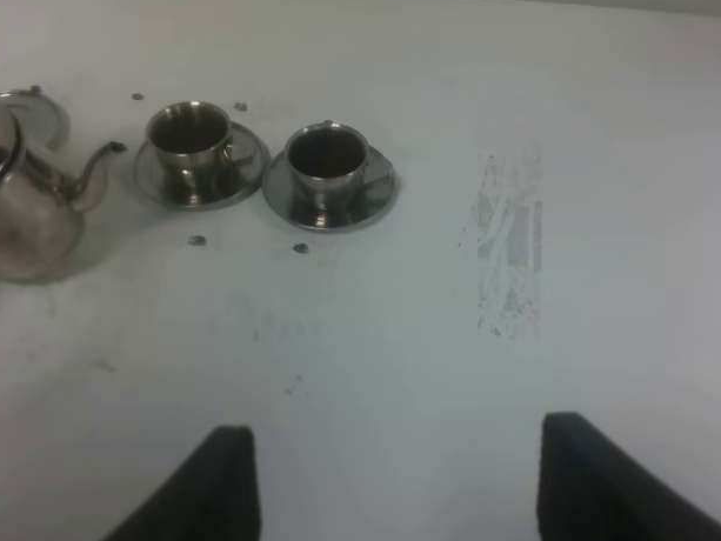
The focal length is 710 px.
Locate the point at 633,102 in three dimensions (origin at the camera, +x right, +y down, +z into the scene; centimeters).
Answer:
(21.8, -13.4, 57.6)

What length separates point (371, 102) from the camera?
57.5cm

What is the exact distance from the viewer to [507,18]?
65.8cm

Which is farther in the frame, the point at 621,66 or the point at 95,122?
the point at 621,66

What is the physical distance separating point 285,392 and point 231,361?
0.038 m

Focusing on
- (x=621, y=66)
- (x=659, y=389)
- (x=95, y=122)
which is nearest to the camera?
(x=659, y=389)

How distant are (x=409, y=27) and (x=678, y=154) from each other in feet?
0.846

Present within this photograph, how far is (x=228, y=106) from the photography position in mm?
571

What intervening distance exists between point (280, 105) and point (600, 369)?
0.319 meters

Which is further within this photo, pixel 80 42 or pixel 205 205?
pixel 80 42

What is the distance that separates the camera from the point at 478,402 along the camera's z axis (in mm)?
398

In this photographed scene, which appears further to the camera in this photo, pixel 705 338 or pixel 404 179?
pixel 404 179

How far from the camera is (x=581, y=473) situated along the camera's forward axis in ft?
0.316

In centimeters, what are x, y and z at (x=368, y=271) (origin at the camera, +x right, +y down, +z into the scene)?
(0.5, 0.0, 46.0)

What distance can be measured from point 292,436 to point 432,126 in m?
0.280

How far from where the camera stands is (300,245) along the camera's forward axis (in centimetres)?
47.4

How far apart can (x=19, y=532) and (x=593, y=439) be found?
33.1cm

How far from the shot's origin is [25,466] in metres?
0.373

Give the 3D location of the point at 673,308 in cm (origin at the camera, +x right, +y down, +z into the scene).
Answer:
(19.2, 2.3, 44.1)

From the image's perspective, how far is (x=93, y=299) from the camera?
44.5cm

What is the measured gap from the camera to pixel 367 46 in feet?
2.054

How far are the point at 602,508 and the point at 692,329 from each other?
37.9 centimetres

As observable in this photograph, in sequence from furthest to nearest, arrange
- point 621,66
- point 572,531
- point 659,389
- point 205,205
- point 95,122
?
point 621,66 → point 95,122 → point 205,205 → point 659,389 → point 572,531
